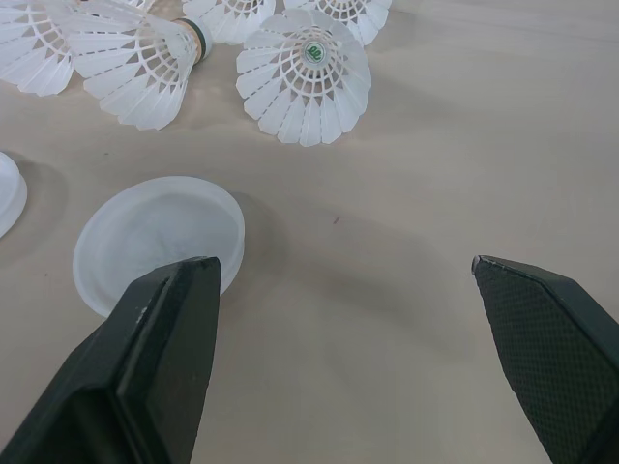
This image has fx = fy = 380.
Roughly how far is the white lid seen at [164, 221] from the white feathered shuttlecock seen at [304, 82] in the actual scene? Approximately 0.101 m.
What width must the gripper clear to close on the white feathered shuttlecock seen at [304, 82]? Looks like 0.072 m.
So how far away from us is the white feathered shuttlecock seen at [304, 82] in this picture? 0.197 m or so.
